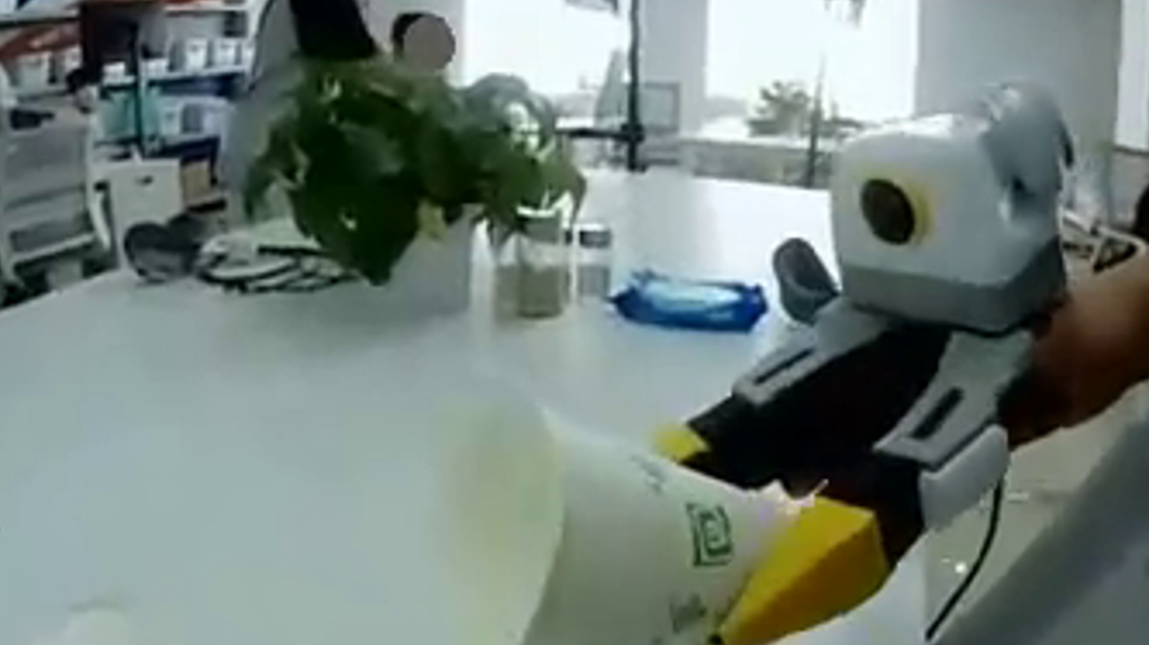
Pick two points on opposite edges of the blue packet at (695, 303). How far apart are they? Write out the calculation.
Actual size ≈ 17.4 cm
Edges: (616, 293), (763, 312)
Size in the image = sqrt((763 - 616)^2 + (312 - 293)^2) = 148 px
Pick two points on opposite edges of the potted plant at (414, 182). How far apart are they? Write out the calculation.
Actual size ≈ 25.1 cm
Edges: (361, 278), (468, 88)
Size in the image = sqrt((468 - 361)^2 + (278 - 88)^2) = 218 px
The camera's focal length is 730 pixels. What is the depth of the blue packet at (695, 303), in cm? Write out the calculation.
Depth = focal length * actual size / size in the image = 730 * 17.4 / 148 = 85.8 cm
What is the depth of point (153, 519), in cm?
43.9
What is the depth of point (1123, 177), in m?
2.281
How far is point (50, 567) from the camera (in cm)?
37.1
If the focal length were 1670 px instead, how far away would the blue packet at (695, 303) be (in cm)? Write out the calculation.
Depth = focal length * actual size / size in the image = 1670 * 17.4 / 148 = 196.3 cm
